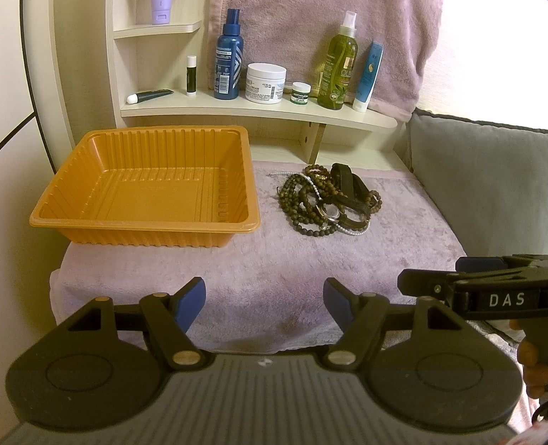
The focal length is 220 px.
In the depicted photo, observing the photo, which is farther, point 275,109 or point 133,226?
point 275,109

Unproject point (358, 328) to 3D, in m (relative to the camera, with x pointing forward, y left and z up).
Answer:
(0.068, -0.028, -0.035)

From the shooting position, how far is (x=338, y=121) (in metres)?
0.406

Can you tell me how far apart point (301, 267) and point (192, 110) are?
32.7 cm

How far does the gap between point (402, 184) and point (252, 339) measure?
0.470 m

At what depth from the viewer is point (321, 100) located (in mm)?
415

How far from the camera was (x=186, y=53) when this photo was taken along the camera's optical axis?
1.228 feet

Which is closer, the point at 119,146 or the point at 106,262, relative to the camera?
the point at 106,262

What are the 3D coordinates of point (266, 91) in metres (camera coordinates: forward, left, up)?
(0.372, 0.012, 0.240)

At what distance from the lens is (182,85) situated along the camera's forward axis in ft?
1.384

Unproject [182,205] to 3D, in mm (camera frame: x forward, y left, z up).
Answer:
(338, 143, 26)

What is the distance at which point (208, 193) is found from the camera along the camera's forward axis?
1.198 ft

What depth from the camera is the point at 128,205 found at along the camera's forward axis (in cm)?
32.2

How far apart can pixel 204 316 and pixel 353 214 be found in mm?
277

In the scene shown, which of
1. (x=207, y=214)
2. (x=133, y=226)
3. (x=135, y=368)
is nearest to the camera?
(x=135, y=368)

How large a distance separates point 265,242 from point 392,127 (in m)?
0.382

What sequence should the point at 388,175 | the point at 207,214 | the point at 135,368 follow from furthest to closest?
the point at 388,175, the point at 207,214, the point at 135,368

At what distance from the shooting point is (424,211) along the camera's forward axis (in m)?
0.424

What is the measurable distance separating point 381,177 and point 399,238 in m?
0.181

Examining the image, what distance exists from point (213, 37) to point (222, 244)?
1.345 ft

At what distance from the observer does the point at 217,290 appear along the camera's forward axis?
0.257 meters

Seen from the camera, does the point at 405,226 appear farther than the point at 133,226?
Yes

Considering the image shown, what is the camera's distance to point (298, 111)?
1.275 feet
